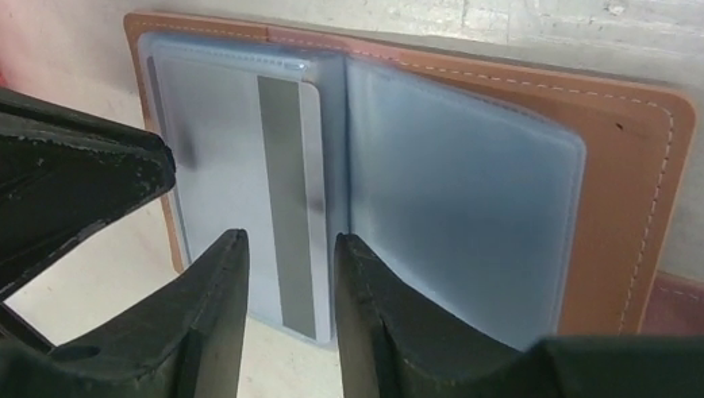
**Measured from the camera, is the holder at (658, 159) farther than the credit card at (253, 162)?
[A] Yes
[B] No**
B

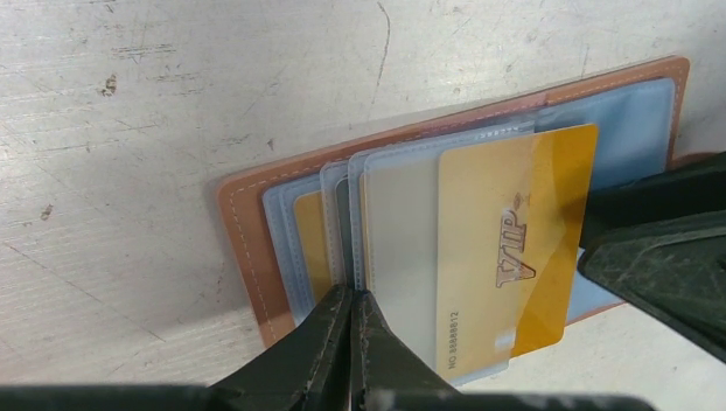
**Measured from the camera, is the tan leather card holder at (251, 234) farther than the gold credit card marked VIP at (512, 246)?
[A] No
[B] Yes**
A

